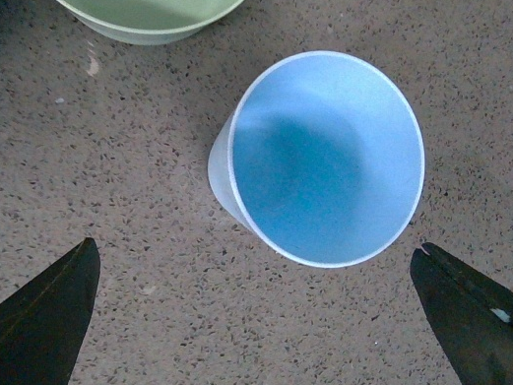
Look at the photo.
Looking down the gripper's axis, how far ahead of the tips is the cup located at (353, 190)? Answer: 66 millimetres along the approach axis.
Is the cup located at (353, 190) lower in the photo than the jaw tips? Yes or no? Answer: No.
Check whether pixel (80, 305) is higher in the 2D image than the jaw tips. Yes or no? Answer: No.
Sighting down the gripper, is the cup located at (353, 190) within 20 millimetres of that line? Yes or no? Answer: no
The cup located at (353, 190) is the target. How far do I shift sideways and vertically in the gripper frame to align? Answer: It's 50 millimetres right and 23 millimetres down in the gripper's frame.
